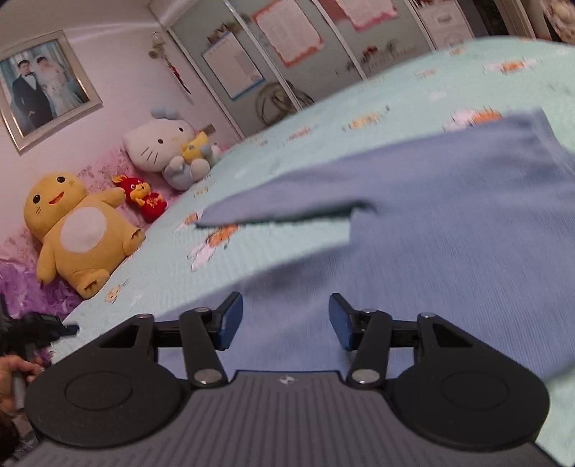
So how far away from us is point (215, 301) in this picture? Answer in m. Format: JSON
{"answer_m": 0.32}

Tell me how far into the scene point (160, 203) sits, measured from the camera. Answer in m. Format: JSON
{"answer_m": 1.38}

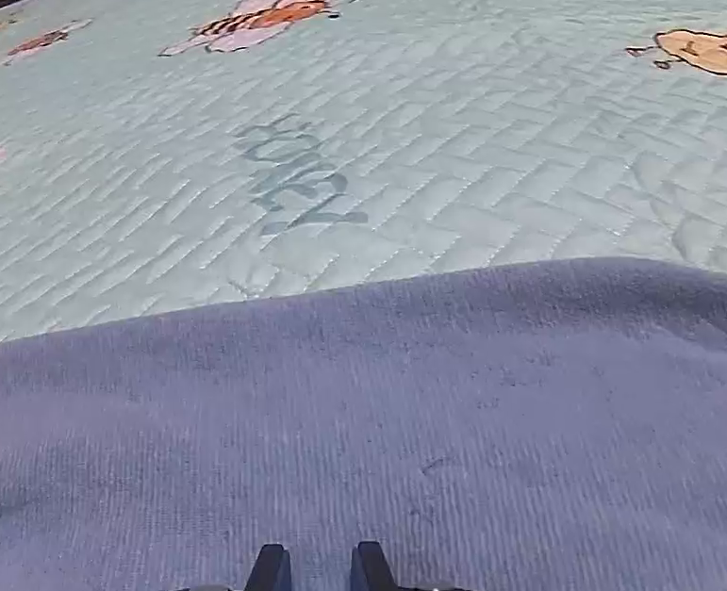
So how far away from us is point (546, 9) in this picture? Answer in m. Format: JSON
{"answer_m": 0.44}

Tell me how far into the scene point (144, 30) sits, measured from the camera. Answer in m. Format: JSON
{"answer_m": 0.59}

